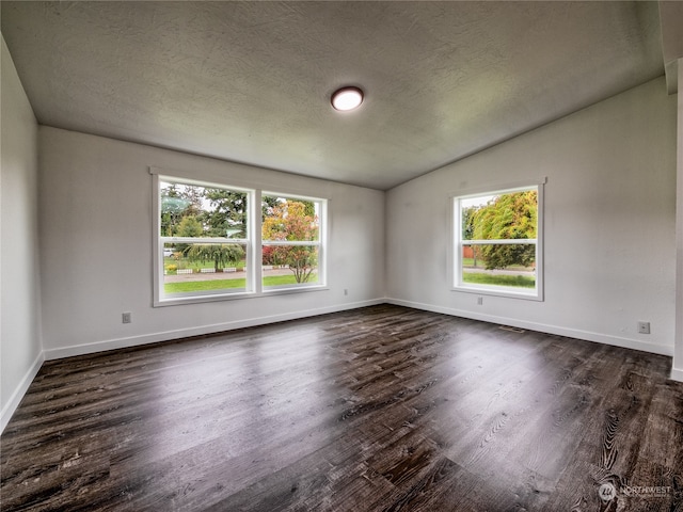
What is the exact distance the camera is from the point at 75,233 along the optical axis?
289 centimetres

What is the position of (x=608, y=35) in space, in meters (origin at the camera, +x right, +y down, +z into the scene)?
(2.21, -1.82, 2.32)

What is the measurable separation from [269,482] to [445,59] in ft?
10.4

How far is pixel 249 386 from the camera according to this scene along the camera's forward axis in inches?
88.8

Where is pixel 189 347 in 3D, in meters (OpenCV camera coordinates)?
(-1.71, 1.02, 3.15)

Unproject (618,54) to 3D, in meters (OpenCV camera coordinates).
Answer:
(2.52, -1.83, 2.55)

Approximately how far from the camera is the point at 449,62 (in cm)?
240

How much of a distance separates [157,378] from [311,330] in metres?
1.84

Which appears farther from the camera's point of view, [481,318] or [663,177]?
[481,318]

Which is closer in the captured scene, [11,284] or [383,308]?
[11,284]

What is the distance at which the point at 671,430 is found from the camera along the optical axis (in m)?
1.69

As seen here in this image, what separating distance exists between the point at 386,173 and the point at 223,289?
322 cm

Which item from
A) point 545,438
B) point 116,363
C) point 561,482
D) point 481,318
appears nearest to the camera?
point 561,482

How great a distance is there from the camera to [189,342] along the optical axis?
3287mm

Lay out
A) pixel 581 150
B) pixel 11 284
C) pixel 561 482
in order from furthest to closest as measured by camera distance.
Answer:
pixel 581 150, pixel 11 284, pixel 561 482

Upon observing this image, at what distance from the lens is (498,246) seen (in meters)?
4.25

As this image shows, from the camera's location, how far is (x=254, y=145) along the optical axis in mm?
3439

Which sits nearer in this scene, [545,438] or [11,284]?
[545,438]

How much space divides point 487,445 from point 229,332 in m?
3.14

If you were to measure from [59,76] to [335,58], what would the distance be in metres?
2.13

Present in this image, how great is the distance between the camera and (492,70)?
8.38ft

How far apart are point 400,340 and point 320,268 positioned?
2048 mm

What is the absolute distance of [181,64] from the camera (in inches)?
84.5
